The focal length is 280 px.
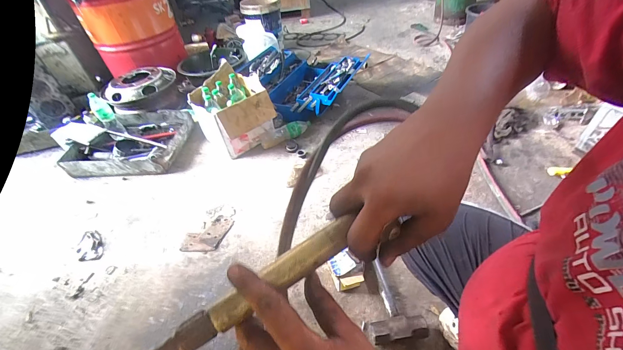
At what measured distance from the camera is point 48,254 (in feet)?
3.387

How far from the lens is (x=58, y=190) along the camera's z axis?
49.62 inches

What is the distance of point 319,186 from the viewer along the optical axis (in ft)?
3.705

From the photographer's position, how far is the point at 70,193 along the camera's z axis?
1.248 meters

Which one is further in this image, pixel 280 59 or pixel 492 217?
pixel 280 59

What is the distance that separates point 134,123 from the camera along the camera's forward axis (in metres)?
1.480

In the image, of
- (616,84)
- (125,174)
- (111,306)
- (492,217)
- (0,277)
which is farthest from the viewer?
(125,174)

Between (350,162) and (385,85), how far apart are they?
0.787 m

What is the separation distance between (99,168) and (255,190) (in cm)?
72.1

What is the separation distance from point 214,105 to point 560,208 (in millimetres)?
1183

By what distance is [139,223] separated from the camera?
1093 millimetres

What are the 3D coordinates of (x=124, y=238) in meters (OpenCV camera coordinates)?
(-0.698, 0.238, 1.048)

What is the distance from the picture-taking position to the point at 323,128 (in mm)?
1378

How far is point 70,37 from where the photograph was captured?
1593 millimetres

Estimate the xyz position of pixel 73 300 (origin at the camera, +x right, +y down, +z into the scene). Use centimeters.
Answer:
(-76.7, 40.5, 90.6)

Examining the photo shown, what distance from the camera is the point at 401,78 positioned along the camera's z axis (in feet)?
5.886

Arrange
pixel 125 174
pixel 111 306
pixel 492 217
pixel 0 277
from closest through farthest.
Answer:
1. pixel 492 217
2. pixel 111 306
3. pixel 0 277
4. pixel 125 174

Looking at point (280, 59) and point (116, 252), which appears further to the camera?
point (280, 59)

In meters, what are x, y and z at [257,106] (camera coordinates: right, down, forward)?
(-0.226, -0.290, 1.184)

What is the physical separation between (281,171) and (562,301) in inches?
41.02

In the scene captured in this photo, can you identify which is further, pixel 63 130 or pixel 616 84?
pixel 63 130

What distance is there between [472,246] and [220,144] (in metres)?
1.145

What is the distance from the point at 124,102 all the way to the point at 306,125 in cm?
95.5
